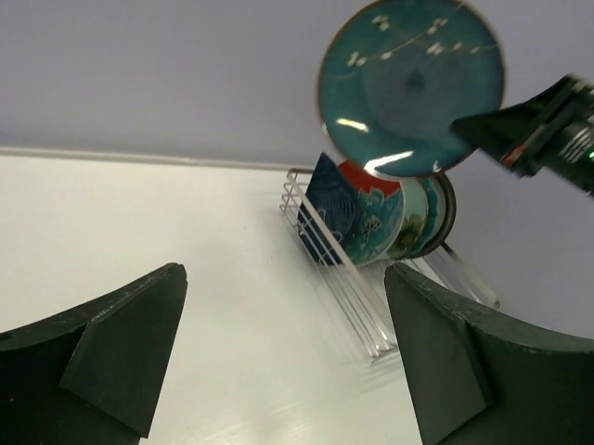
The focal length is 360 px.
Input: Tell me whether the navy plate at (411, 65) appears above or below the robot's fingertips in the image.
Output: The navy plate at (411, 65) appears above the robot's fingertips in the image.
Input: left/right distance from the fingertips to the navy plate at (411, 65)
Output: Looks like 5.4 in to the right.
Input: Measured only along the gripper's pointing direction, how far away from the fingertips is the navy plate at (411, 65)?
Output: About 13.1 in along the axis.
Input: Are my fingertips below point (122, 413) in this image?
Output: No.
